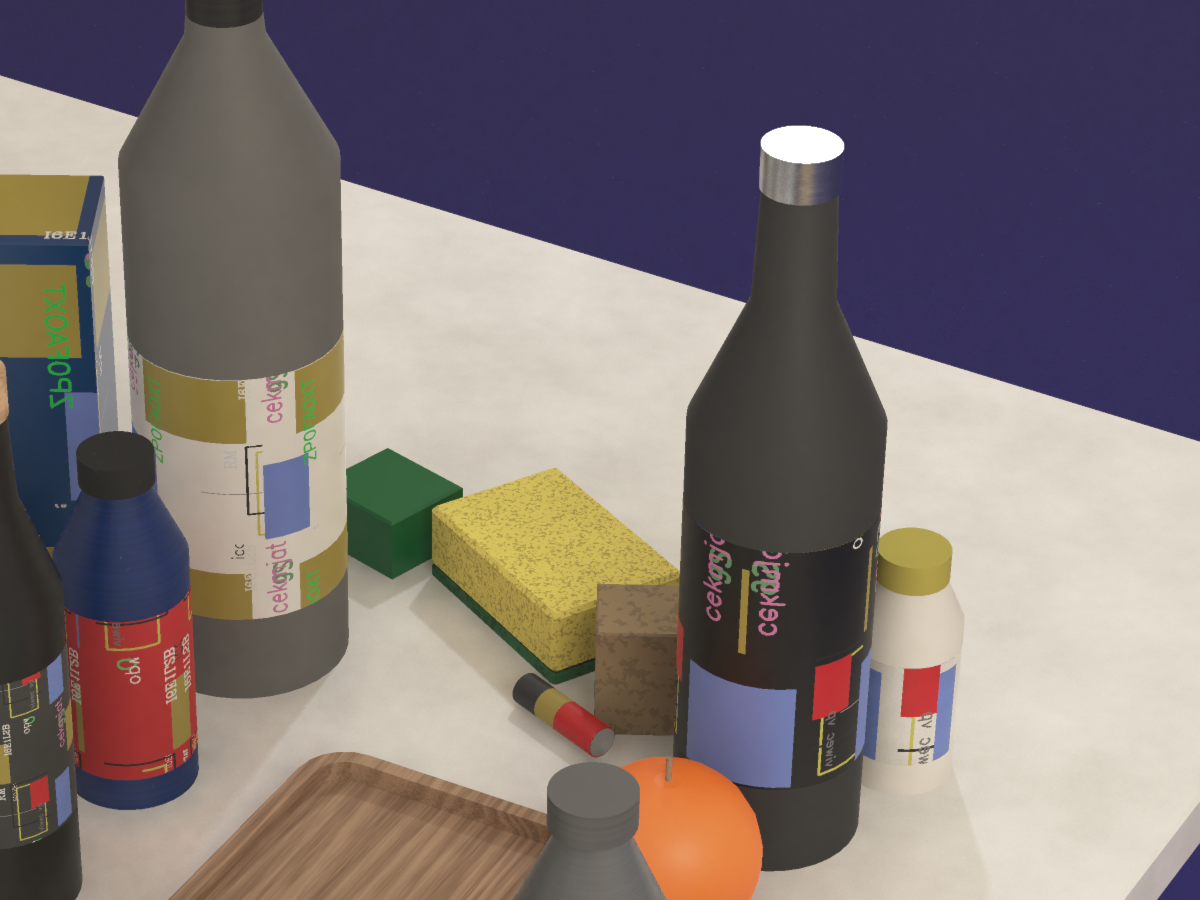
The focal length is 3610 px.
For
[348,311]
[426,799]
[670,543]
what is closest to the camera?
[426,799]

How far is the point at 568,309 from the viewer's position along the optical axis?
1809mm

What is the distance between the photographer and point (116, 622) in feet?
4.602

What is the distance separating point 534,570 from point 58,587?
0.269m

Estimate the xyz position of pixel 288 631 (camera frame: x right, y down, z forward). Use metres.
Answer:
(-0.130, 0.076, 1.507)

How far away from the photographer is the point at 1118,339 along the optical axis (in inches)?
122.91

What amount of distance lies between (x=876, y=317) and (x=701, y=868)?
1832 mm

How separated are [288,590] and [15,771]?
0.185 meters

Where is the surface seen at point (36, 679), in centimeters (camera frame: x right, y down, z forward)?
(-20.8, 8.5, 133.2)

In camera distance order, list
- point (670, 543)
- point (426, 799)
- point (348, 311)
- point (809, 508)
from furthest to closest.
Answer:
point (348, 311) → point (670, 543) → point (426, 799) → point (809, 508)

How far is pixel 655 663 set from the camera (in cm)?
148.2

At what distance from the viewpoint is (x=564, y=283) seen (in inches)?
72.13

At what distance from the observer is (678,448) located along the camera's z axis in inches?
66.83

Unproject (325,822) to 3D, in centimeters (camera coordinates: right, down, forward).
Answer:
(-11.0, 14.9, 144.1)

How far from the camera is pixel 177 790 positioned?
1.457 metres

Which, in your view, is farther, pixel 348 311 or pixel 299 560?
pixel 348 311

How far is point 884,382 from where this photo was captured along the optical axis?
175.4cm

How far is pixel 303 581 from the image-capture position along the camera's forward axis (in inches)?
59.01

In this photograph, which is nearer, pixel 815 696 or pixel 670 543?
pixel 815 696

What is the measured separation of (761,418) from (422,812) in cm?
23.7

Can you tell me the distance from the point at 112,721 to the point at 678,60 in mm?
2227

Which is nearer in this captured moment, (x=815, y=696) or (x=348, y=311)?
(x=815, y=696)

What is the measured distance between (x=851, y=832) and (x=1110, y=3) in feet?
7.868
